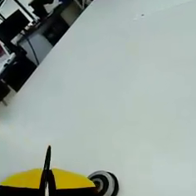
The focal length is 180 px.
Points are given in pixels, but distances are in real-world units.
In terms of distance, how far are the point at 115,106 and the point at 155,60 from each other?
114 millimetres

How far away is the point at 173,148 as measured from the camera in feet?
0.624

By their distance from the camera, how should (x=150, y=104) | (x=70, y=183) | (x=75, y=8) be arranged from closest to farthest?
(x=70, y=183), (x=150, y=104), (x=75, y=8)

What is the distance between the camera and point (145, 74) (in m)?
0.301

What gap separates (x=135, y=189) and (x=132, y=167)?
0.030m

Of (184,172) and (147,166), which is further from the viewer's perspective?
(147,166)

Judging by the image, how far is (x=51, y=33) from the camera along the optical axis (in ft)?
6.141

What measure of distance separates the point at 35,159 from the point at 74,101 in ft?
0.470

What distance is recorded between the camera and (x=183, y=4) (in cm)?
36.8

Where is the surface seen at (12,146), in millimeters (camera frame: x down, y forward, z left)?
(121, 371, 196)

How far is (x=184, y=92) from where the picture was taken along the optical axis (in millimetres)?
230

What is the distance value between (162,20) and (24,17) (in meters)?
2.324

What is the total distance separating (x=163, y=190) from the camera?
0.162 m

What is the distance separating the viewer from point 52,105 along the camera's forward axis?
40.7 cm

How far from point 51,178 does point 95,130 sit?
0.189 metres

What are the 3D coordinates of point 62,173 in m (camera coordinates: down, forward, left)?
(0.044, 0.095, 0.018)

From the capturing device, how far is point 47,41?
5.928 feet

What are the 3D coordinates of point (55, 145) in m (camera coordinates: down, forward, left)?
(0.086, 0.301, 0.071)

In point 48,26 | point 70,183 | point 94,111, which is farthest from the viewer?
point 48,26

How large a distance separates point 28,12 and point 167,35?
3301 mm

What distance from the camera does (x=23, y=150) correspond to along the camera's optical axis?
1.112 ft

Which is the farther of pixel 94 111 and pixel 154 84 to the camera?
pixel 94 111

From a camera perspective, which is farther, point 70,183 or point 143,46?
point 143,46
